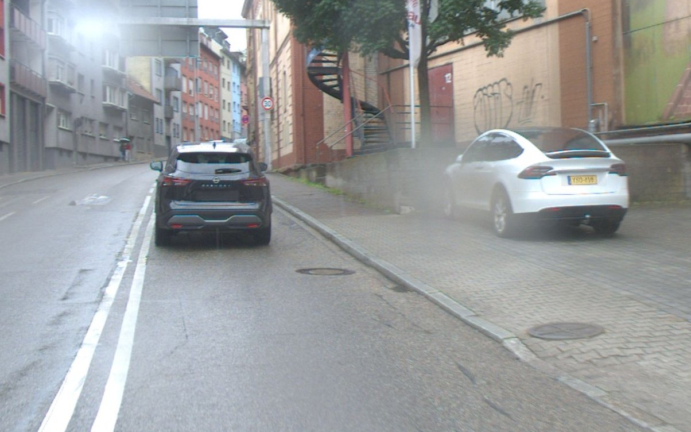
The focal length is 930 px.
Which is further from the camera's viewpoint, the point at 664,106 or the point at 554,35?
the point at 554,35

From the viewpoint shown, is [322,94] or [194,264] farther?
[322,94]

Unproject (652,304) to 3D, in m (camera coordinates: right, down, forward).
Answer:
(3.11, 0.86, 9.25)

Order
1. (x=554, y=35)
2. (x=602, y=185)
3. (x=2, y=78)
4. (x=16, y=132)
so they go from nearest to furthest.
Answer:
(x=602, y=185) → (x=554, y=35) → (x=2, y=78) → (x=16, y=132)

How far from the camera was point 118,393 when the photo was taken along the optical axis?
6470 mm

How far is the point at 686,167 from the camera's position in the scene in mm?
20057

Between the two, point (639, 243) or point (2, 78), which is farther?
point (2, 78)

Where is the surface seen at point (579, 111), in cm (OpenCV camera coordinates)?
(629, -268, 2442)

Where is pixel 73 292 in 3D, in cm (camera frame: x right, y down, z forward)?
(-315, 83, 1117)

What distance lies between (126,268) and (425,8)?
39.3 ft

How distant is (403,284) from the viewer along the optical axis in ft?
36.9

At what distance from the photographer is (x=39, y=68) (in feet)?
186

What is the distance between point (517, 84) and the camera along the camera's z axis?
27325mm

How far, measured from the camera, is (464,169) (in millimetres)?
16795

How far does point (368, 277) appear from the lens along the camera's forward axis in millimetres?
12569

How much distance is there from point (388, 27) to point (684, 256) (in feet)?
32.1

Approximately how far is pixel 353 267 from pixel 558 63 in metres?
13.8

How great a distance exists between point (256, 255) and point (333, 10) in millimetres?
7768

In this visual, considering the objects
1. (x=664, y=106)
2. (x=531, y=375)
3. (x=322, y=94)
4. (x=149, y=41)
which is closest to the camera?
(x=531, y=375)

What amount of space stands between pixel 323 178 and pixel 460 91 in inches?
216

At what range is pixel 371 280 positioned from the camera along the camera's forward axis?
39.9ft

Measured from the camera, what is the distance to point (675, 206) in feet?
65.3

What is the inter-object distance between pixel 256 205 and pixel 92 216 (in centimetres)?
920
